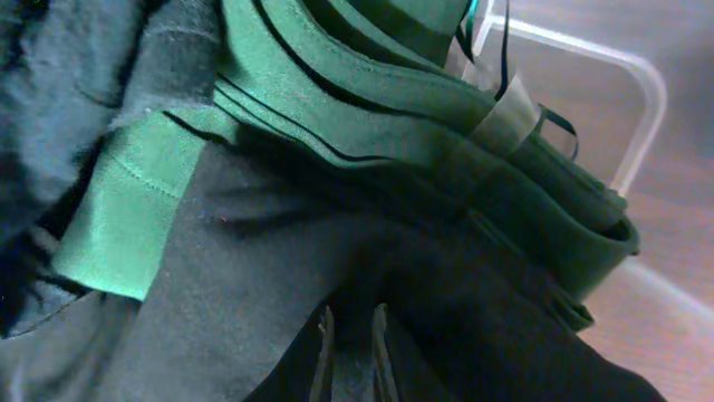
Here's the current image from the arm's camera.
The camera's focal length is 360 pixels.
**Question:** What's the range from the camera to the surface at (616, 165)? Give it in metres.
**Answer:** It's roughly 0.143 metres from the lens.

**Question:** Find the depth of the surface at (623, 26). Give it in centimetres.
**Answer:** About 13.6 centimetres.

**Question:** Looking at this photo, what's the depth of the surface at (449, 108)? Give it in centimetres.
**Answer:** It's 9.4 centimetres away.

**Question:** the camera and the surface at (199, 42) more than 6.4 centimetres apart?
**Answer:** yes

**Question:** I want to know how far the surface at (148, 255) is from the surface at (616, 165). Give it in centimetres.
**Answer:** Around 17.3 centimetres, point to point.

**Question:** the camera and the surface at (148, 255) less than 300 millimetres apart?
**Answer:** yes

